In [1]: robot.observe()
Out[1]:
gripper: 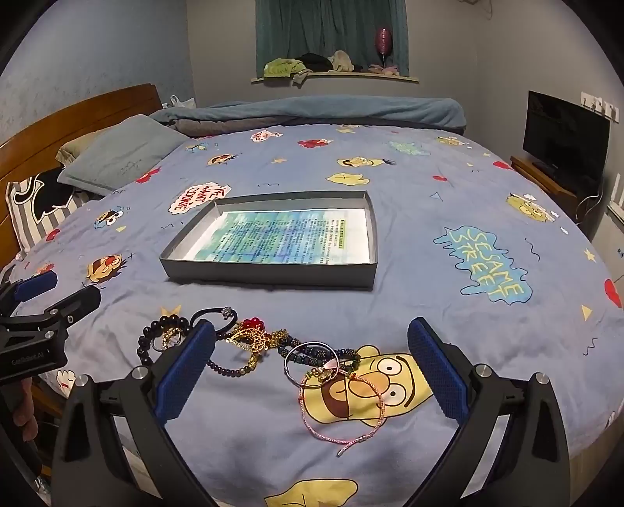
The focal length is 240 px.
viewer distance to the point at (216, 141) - 99 centimeters
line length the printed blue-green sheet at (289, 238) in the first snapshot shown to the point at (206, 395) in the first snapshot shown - 25 centimeters
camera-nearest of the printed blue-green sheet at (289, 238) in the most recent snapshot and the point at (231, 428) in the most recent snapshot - the point at (231, 428) in the most recent snapshot
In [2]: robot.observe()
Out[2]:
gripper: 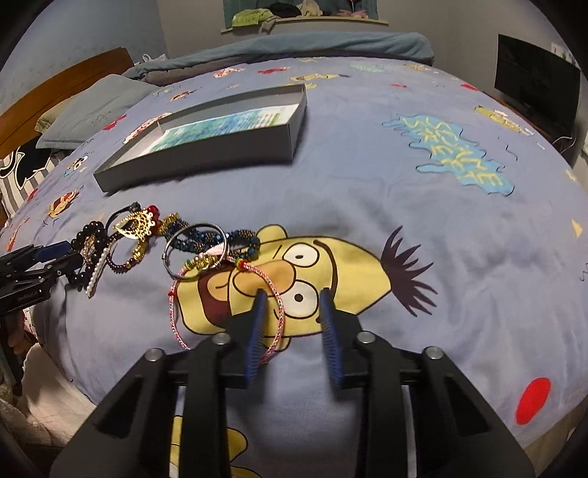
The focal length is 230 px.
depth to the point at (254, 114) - 31 centimeters
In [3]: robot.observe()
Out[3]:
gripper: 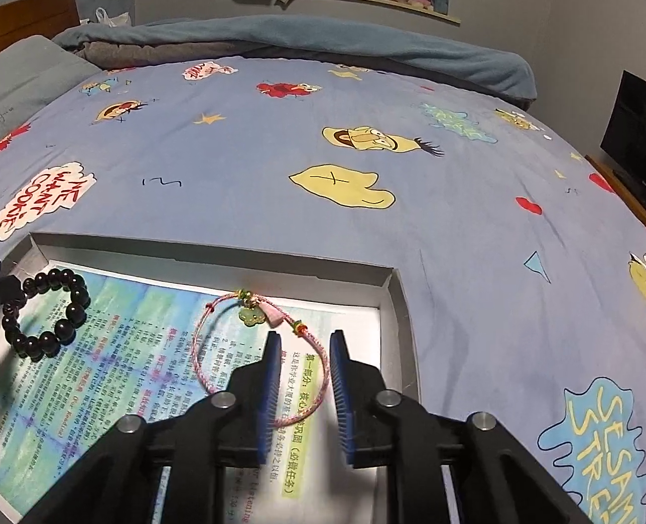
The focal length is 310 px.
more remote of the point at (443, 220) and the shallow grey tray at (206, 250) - the point at (443, 220)
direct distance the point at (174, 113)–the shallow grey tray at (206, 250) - 40 centimeters
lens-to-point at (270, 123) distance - 40 centimeters
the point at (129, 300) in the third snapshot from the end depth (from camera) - 28 centimeters
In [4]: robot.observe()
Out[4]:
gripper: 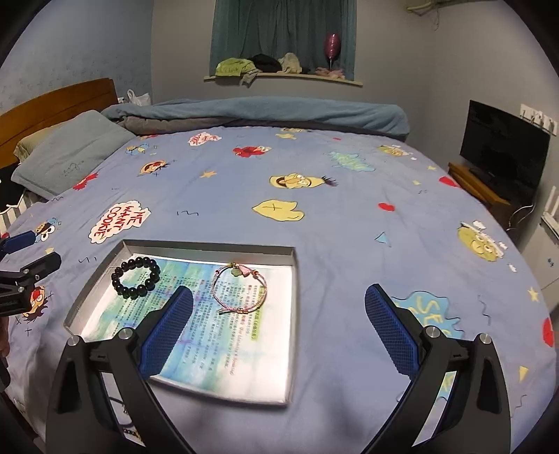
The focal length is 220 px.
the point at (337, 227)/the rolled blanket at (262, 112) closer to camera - the point at (337, 227)
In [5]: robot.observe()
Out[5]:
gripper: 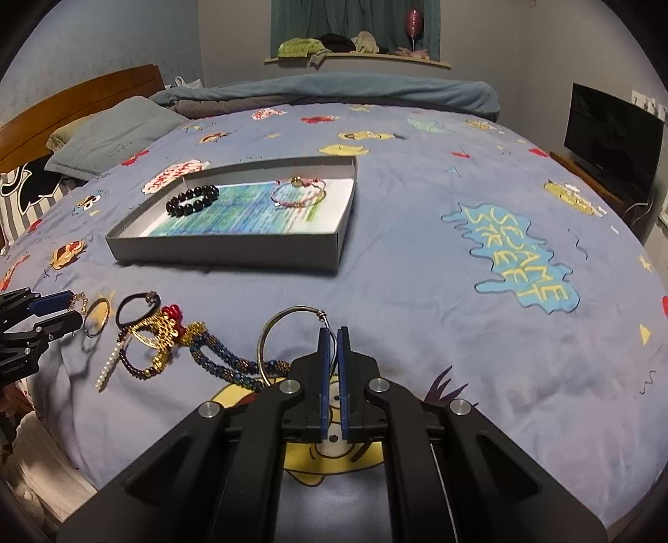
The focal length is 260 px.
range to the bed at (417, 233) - 24 centimeters
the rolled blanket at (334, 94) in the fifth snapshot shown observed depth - 97 centimeters
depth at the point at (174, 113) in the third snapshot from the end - 44 centimeters
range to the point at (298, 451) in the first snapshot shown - 15 centimeters
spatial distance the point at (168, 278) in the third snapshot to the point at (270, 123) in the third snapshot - 30 centimeters
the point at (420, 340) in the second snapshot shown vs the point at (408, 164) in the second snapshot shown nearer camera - the point at (420, 340) in the second snapshot shown
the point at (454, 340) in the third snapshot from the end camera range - 17 centimeters
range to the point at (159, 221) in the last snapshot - 31 centimeters
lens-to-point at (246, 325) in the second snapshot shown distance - 9 centimeters
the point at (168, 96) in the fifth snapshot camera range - 99 centimeters
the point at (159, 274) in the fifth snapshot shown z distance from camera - 22 centimeters
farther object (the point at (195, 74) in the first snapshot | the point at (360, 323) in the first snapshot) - the point at (195, 74) in the first snapshot
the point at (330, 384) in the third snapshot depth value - 15 centimeters
